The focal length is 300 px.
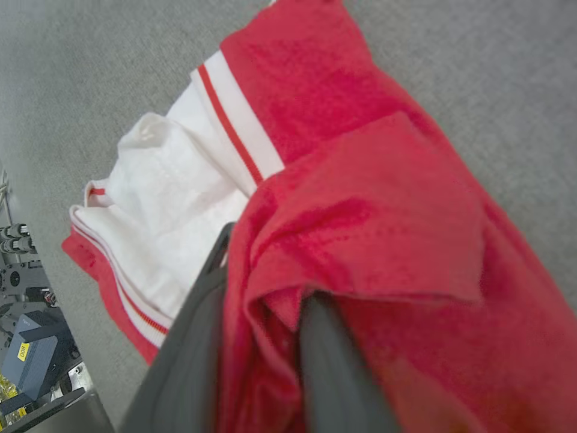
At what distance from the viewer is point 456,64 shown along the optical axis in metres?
0.124

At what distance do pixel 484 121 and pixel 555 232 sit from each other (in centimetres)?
4.7

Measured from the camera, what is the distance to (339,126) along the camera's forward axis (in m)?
0.117

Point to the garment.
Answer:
[353, 199]

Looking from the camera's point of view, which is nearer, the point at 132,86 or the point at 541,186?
the point at 541,186

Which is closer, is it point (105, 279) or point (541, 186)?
point (541, 186)

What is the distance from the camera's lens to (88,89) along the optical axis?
0.558 feet

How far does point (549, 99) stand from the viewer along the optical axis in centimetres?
11.7

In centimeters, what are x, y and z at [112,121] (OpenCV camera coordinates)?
(-10.4, -5.6, 16.2)

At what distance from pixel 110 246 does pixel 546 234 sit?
7.20 inches

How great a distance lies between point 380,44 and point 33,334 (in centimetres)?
57.4

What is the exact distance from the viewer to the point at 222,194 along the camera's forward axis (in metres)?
0.129

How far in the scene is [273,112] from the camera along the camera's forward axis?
0.408 feet

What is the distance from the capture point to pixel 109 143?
162mm

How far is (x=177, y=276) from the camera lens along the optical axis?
134mm

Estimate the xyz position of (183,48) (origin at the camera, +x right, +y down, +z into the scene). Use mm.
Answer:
(-58, -93, 155)

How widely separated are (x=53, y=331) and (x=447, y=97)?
0.571 metres

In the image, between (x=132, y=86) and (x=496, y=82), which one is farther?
(x=132, y=86)
